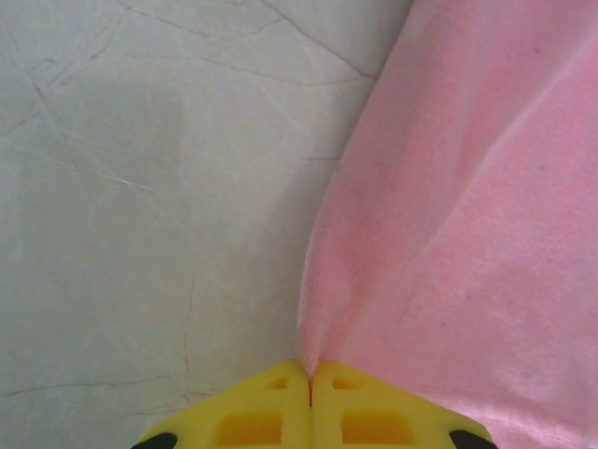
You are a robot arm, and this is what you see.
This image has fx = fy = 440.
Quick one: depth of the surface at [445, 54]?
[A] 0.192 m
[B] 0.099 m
B
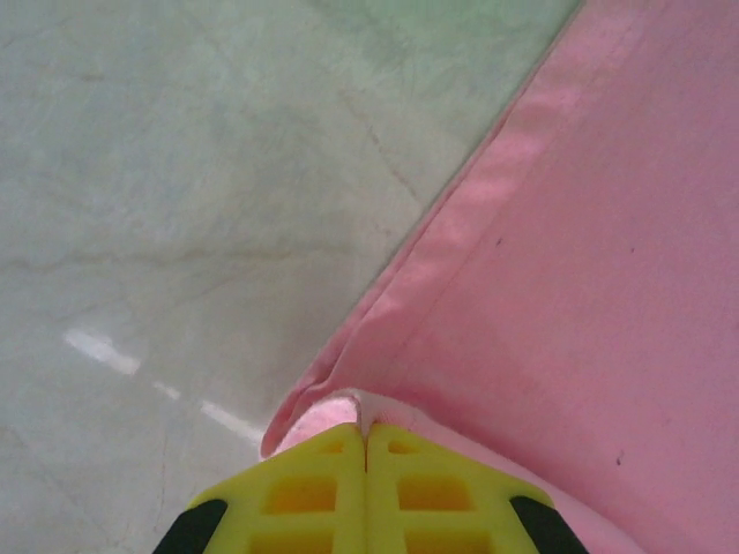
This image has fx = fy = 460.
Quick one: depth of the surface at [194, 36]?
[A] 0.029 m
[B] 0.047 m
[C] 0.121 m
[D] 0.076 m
C
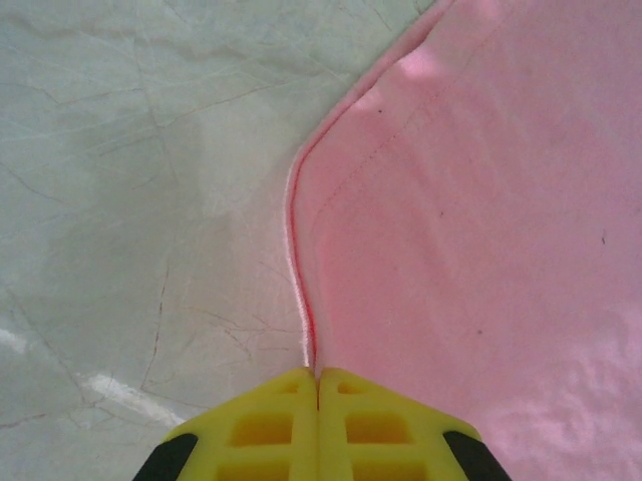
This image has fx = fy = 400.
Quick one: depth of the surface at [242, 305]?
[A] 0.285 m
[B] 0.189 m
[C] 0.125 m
C
